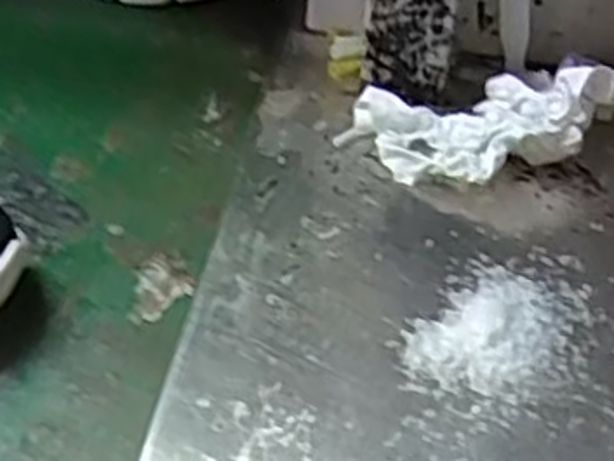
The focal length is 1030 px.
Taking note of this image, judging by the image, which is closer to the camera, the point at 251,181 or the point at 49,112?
the point at 251,181

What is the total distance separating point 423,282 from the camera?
39.9 centimetres

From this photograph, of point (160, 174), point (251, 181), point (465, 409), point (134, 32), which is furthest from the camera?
point (134, 32)

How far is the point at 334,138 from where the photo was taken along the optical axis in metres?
0.452

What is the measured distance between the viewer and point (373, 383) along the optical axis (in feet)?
1.212

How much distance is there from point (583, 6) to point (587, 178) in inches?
3.40

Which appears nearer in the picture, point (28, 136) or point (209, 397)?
point (209, 397)

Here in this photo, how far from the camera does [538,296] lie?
398 mm

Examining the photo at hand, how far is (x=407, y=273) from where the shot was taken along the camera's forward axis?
0.404 metres

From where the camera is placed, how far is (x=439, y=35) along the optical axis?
0.451 metres

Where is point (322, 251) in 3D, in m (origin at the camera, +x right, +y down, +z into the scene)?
(0.007, 0.008, 0.412)

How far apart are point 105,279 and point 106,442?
3.01 inches

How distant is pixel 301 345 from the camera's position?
14.99 inches

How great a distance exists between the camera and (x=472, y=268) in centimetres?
40.6

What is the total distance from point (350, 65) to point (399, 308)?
0.484ft

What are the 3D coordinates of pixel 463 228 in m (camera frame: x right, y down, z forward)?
(0.065, -0.001, 0.422)

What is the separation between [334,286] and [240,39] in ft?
0.627

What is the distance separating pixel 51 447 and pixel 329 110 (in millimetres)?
188

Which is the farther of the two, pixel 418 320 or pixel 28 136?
pixel 28 136

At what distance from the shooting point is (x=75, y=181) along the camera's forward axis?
47.5 centimetres

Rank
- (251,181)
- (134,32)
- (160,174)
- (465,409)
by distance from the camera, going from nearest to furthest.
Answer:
(465,409) < (251,181) < (160,174) < (134,32)

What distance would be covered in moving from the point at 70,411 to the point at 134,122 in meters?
0.158

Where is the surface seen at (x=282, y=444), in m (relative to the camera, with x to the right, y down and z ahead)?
(-0.008, 0.072, 0.352)
